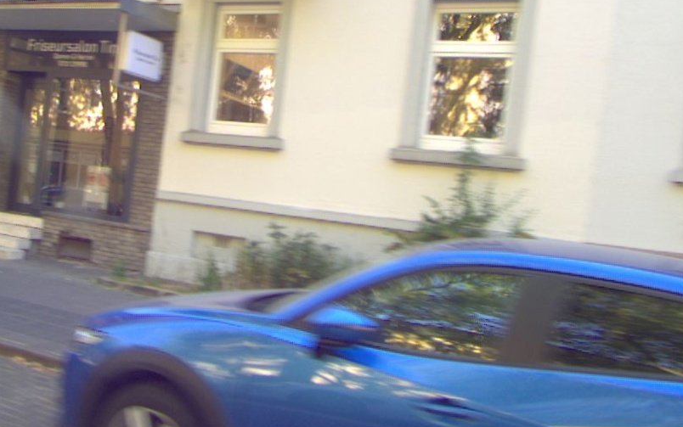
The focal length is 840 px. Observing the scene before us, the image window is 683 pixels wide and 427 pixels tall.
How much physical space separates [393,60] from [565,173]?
7.57 ft

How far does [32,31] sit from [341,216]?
18.7 feet

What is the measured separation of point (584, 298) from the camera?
353 cm

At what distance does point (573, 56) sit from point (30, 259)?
7441 millimetres

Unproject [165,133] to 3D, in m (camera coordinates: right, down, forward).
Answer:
(-2.43, -1.06, 11.33)

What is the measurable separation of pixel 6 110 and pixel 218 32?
3808 millimetres

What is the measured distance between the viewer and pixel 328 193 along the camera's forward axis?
1055 centimetres

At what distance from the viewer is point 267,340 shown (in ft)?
12.4

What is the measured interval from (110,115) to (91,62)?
3.82 metres

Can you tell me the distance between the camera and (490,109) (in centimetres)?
1535

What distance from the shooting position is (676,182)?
30.3 ft

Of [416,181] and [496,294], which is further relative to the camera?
[416,181]

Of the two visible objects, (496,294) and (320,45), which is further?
(320,45)

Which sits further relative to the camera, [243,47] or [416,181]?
[243,47]

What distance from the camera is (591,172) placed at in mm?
9551

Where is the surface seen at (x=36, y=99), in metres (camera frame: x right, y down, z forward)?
(-5.09, -1.84, 13.40)

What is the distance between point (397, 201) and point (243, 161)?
6.91 feet

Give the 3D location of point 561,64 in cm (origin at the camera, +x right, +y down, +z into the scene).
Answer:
(230, -155, 969)

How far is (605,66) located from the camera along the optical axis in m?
9.53

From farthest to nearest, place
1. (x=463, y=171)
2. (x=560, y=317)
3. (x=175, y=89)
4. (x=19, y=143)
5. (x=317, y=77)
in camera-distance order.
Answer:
(x=19, y=143) → (x=175, y=89) → (x=317, y=77) → (x=463, y=171) → (x=560, y=317)

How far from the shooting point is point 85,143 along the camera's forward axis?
14956 mm

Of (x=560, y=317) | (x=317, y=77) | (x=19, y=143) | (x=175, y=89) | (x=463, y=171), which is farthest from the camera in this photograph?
(x=19, y=143)

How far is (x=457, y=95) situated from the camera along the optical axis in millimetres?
15322
